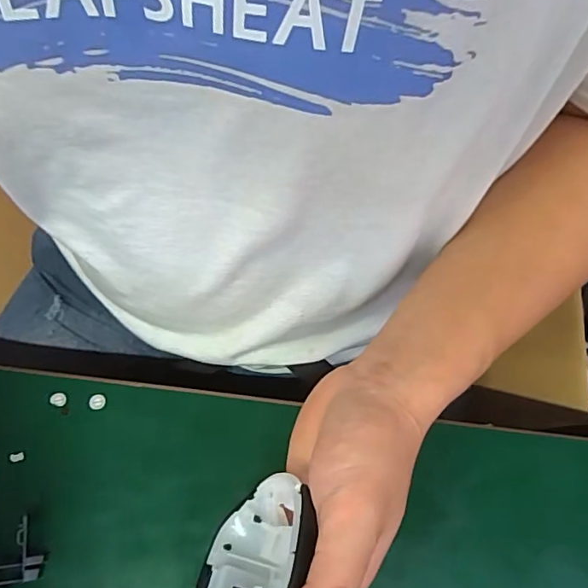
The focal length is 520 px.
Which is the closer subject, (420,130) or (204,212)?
(420,130)

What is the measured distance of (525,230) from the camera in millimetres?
288

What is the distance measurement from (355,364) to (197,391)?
13.8cm

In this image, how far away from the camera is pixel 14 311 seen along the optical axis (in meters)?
0.543

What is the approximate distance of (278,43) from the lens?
8.05 inches

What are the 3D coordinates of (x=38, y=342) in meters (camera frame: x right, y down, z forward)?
(-0.241, 0.051, 0.521)

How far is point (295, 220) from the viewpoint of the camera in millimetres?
283

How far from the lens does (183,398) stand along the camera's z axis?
0.364 metres

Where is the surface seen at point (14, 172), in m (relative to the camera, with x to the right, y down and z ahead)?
(-0.146, -0.060, 0.304)

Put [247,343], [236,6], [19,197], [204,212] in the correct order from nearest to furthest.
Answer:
1. [236,6]
2. [204,212]
3. [19,197]
4. [247,343]

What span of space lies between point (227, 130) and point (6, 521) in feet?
0.899

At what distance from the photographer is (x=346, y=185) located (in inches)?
9.94

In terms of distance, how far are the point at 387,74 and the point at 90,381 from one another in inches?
10.94

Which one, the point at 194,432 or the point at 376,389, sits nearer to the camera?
the point at 376,389

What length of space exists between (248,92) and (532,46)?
109 millimetres

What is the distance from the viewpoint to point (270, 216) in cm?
28.3

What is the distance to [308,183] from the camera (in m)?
0.254

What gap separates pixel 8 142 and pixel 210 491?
222mm

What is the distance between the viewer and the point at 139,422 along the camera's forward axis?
0.356 m

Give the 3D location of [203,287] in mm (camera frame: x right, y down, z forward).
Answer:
(-56, -1, 343)

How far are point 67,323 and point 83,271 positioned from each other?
0.119 meters

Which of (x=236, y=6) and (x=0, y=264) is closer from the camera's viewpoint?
(x=236, y=6)

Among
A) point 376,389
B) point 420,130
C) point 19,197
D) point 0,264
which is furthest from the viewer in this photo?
point 0,264
